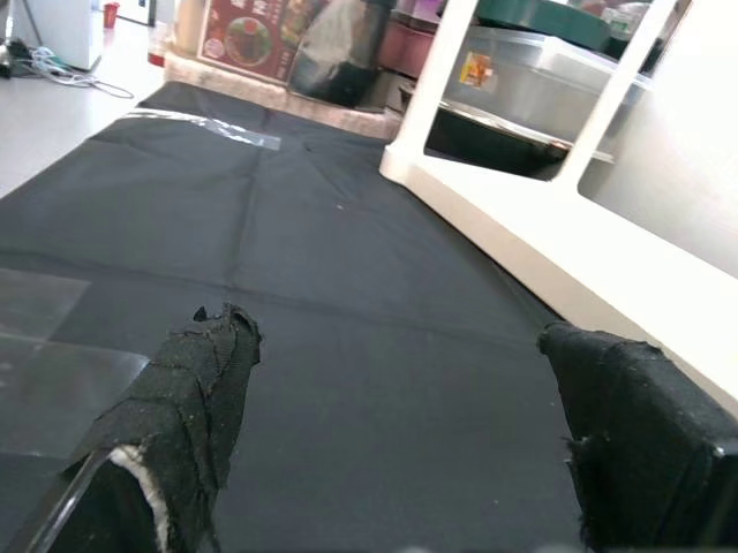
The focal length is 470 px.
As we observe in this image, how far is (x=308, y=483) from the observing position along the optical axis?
0.591ft

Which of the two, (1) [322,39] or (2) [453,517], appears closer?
(2) [453,517]

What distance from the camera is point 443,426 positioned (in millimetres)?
224

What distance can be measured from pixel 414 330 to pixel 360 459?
0.11m

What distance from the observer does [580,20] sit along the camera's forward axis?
74.0 cm

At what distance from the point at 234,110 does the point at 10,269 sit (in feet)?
1.53

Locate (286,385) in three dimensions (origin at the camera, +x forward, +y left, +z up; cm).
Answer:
(22.0, 4.1, -5.0)

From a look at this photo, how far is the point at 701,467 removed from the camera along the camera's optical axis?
2.35 inches

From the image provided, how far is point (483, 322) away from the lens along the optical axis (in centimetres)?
33.4

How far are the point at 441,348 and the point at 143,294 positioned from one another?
17.0 centimetres

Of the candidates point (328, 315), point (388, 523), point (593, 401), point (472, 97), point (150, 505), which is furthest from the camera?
point (472, 97)

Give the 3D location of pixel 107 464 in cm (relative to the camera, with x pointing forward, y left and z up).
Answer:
(5.5, 3.1, -2.2)

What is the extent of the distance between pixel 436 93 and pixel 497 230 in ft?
0.66

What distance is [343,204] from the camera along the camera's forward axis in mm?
452

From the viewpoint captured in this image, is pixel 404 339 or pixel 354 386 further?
pixel 404 339

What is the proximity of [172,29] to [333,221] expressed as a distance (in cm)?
70.3

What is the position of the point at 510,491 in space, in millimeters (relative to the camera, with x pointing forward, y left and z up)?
(202, -59, -92)

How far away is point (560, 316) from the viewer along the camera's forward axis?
39.3 centimetres

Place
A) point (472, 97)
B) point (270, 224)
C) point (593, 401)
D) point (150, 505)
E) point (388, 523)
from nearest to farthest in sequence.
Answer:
point (150, 505)
point (593, 401)
point (388, 523)
point (270, 224)
point (472, 97)

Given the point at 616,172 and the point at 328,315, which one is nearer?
the point at 328,315

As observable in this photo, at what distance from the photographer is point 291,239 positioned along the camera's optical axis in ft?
1.15

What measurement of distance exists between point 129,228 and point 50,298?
8.8cm

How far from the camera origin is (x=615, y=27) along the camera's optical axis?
84.1cm
